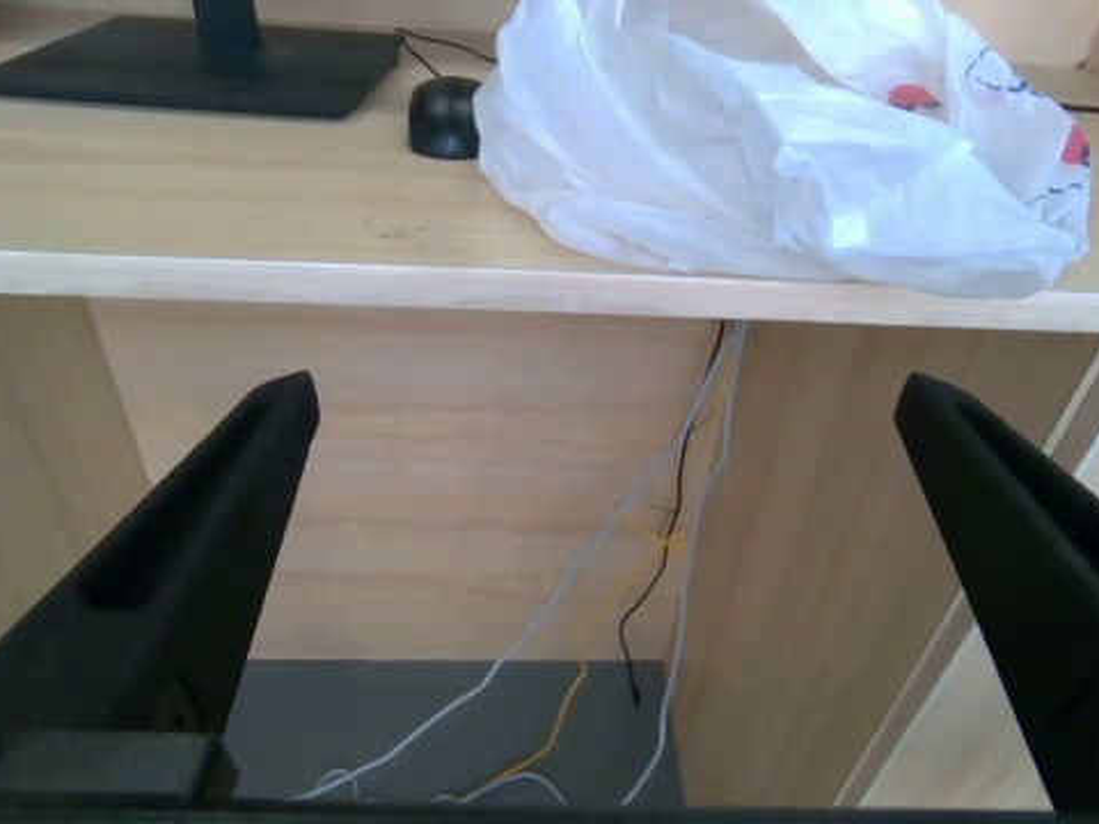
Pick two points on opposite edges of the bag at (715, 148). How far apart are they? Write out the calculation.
Real size: about 30.5 cm
Endpoints: (481, 148), (1088, 148)
Size in the image = 1088 - 481 = 607 px
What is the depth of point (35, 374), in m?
0.731
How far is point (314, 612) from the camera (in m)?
1.127
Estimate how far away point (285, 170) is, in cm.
39.0
